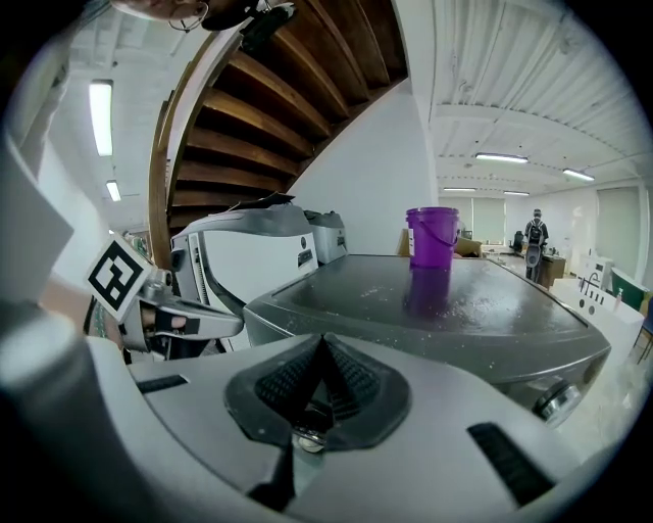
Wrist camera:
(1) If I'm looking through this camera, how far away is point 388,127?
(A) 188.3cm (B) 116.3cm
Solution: B
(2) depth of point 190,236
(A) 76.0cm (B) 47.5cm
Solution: B
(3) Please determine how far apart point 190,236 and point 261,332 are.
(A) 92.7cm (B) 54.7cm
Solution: B
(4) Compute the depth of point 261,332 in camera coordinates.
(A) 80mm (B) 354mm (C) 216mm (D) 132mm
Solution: C
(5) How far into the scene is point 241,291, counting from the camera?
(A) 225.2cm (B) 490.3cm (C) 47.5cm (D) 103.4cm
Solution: C
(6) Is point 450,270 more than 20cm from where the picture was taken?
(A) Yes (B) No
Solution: A
